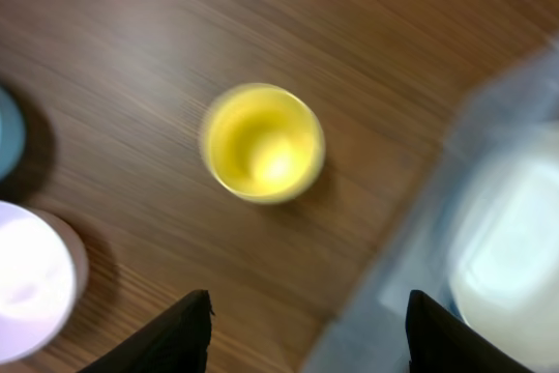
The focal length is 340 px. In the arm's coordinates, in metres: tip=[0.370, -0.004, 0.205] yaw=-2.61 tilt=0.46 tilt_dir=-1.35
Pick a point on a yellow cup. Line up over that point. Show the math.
Yellow cup: at (261, 134)
Spot straight below the gripper: (275, 218)
Error right in the picture ≈ -0.014 m
Error up in the picture ≈ 0.077 m
Picture right, in the arm's axes = (cos(yaw), sin(yaw)) = (cos(-2.61), sin(-2.61)) = (-0.862, -0.507)
Picture up, in the arm's axes = (-sin(yaw), cos(yaw)) = (0.507, -0.862)
Move = error right × picture right + error up × picture up = -0.014 × (-0.862, -0.507) + 0.077 × (0.507, -0.862) = (0.051, -0.059) m
New position = tip + move = (0.370, -0.004) + (0.051, -0.059) = (0.421, -0.063) m
Length of the move = √(0.051² + (-0.059)²) = 0.078 m
Lined up already (within 0.02 m)? 0.078 ≥ 0.02, so no
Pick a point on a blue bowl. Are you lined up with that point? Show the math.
Blue bowl: at (1, 118)
Spot straight below the gripper: (275, 218)
Error right in the picture ≈ -0.203 m
Error up in the picture ≈ 0.080 m
Picture right, in the arm's axes = (cos(yaw), sin(yaw)) = (cos(-2.61), sin(-2.61)) = (-0.862, -0.507)
Picture up, in the arm's axes = (-sin(yaw), cos(yaw)) = (0.507, -0.862)
Move = error right × picture right + error up × picture up = -0.203 × (-0.862, -0.507) + 0.080 × (0.507, -0.862) = (0.216, 0.034) m
New position = tip + move = (0.370, -0.004) + (0.216, 0.034) = (0.586, 0.030) m
Length of the move = √(0.216² + 0.034²) = 0.219 m
Lined up (within 0.02 m)? 0.219 ≥ 0.02, so no
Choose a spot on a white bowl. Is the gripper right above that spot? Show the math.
White bowl: at (33, 260)
Spot straight below the gripper: (275, 218)
Error right in the picture ≈ -0.204 m
Error up in the picture ≈ -0.034 m
Picture right, in the arm's axes = (cos(yaw), sin(yaw)) = (cos(-2.61), sin(-2.61)) = (-0.862, -0.507)
Picture up, in the arm's axes = (-sin(yaw), cos(yaw)) = (0.507, -0.862)
Move = error right × picture right + error up × picture up = -0.204 × (-0.862, -0.507) + (-0.034) × (0.507, -0.862) = (0.159, 0.133) m
New position = tip + move = (0.370, -0.004) + (0.159, 0.133) = (0.529, 0.129) m
Length of the move = √(0.159² + 0.133²) = 0.207 m
Lined up (within 0.02 m)? 0.207 ≥ 0.02, so no
